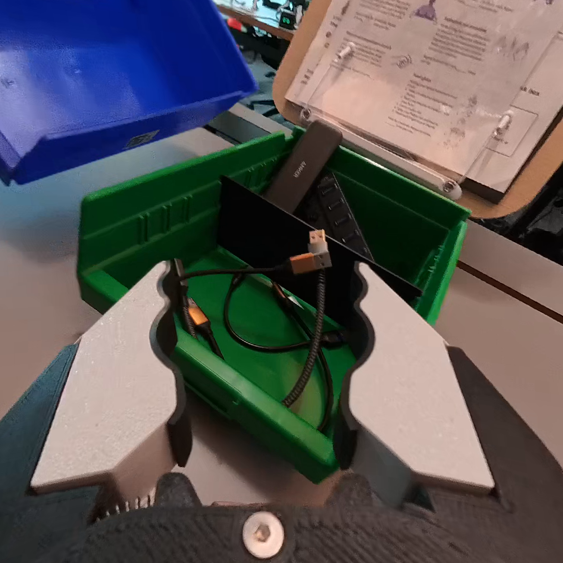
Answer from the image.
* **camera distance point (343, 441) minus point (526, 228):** -1754 millimetres
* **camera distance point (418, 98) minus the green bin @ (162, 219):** 139 millimetres
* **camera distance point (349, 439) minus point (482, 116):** -320 millimetres
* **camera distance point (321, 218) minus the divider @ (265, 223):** 61 millimetres
